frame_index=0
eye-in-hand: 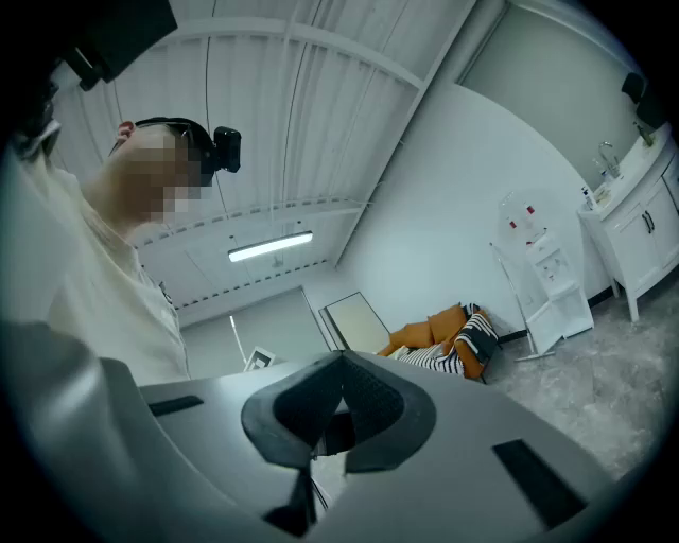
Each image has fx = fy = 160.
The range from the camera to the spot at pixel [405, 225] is 215 centimeters.
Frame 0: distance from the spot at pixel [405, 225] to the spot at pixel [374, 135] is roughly 128 centimeters
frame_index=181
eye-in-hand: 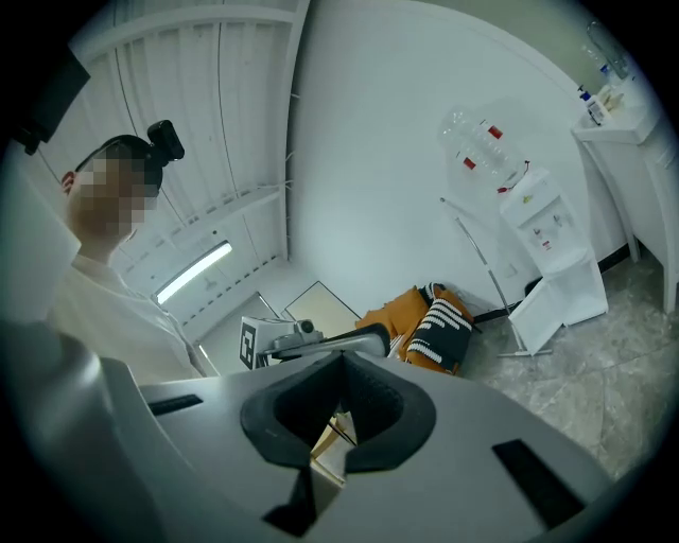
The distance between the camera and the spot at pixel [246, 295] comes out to 311 centimeters.
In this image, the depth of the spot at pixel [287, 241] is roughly 313 centimeters.
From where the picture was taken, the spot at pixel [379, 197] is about 127 centimeters away.
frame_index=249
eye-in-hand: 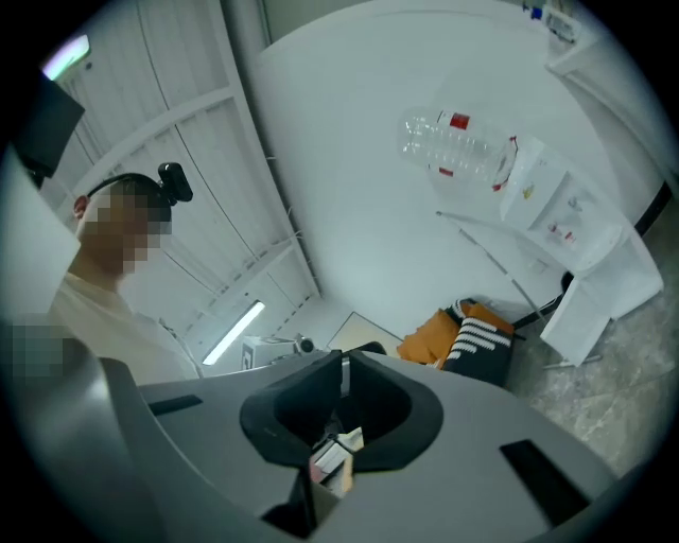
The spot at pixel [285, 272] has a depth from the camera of 274 centimeters.
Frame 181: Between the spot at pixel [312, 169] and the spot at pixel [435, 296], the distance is 178 centimeters.
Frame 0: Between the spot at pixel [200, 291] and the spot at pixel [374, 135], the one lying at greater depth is the spot at pixel [200, 291].
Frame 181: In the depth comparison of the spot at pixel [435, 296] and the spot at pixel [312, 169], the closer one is the spot at pixel [435, 296].
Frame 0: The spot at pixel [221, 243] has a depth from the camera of 197 centimeters.
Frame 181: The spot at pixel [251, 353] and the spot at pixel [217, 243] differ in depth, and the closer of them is the spot at pixel [251, 353].
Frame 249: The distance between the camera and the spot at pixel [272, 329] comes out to 325 centimeters.
